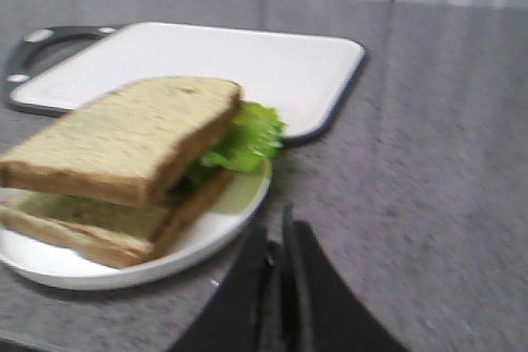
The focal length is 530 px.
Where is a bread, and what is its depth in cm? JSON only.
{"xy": [118, 150], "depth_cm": 30.5}
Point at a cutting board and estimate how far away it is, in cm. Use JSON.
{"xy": [299, 74], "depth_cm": 53.0}
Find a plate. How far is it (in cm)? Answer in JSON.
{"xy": [58, 267], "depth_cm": 30.8}
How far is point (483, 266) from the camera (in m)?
0.305
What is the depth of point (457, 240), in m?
0.324
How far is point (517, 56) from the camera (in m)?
0.571
